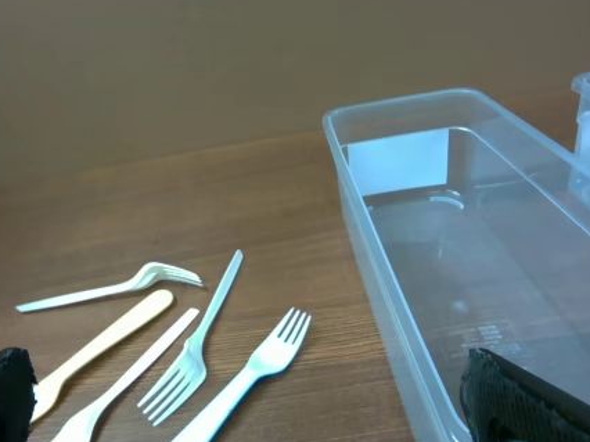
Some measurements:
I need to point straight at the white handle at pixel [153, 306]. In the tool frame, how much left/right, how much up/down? Left 7.9cm, down 15.7cm.
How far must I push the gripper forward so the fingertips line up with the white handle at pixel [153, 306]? About 22.3cm.
